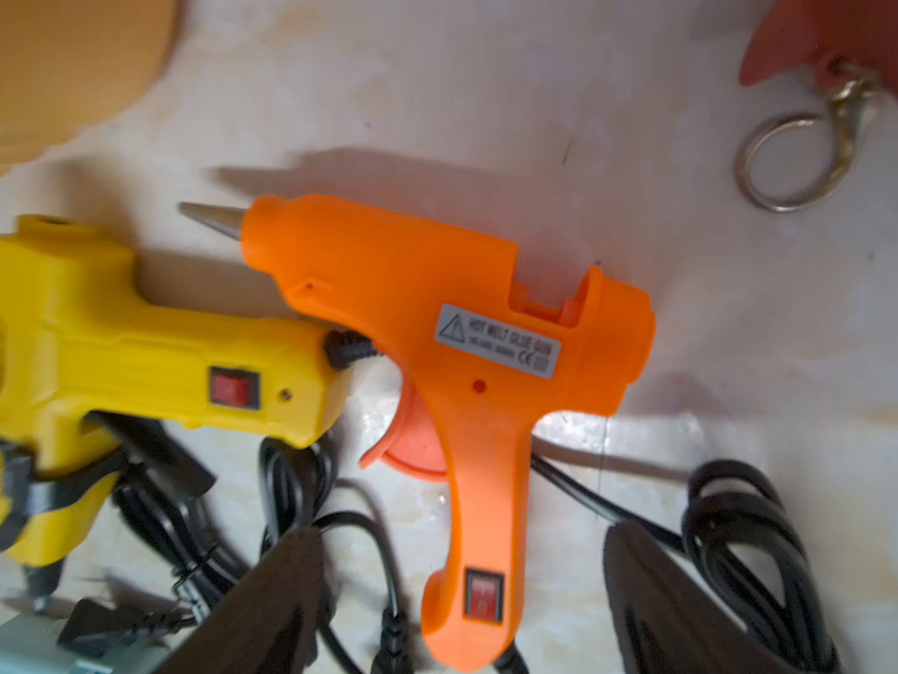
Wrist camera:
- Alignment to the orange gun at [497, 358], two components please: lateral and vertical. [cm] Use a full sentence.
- Along its own axes, the gripper should go toward the orange gun at [497, 358] by 0.9 cm to the right and 3.9 cm up.
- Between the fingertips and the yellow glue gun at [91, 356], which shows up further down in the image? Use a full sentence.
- The fingertips are further down in the image.
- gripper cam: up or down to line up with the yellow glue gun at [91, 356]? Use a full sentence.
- To aim directly at the yellow glue gun at [91, 356], the end effector must shift, in its own camera frame, up.
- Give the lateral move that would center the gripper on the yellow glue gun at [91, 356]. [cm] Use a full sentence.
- The lateral shift required before the jaws line up with the yellow glue gun at [91, 356] is 10.7 cm to the left.
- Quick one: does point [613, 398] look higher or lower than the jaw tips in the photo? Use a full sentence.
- In the photo, point [613, 398] appears higher than the jaw tips.
